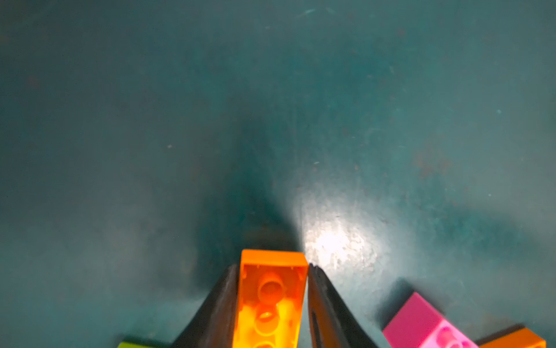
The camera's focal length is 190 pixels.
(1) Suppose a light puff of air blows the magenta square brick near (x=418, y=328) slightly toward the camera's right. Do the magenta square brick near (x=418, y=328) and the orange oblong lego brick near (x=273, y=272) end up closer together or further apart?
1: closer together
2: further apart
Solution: 2: further apart
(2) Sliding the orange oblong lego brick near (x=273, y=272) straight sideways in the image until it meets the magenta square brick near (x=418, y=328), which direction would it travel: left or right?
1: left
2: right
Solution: 2: right
